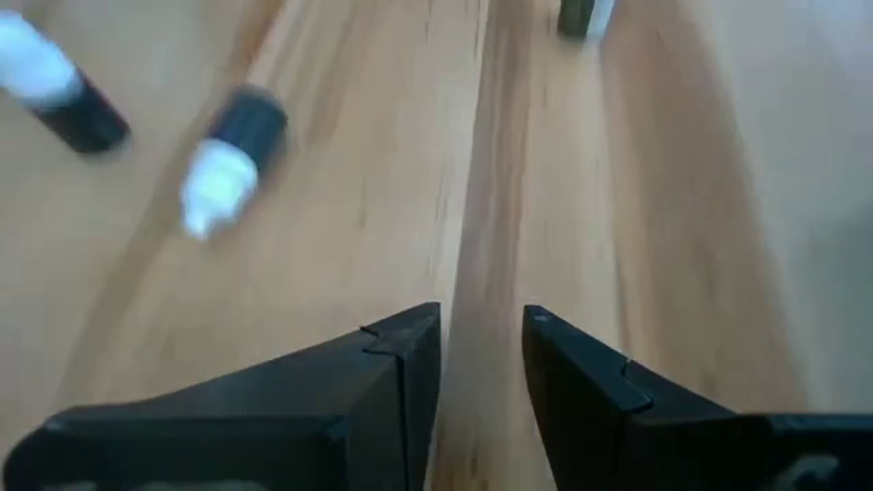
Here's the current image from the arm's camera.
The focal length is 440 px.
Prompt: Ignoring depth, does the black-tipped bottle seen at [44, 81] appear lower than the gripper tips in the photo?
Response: No.

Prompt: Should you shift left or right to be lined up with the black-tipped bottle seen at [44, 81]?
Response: Left.

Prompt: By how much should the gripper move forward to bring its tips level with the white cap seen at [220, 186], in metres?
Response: 0.031 m.

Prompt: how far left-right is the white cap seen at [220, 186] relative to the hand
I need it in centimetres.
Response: Left by 7.6 cm.

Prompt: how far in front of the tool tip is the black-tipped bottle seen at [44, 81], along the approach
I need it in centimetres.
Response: 4.0 cm.

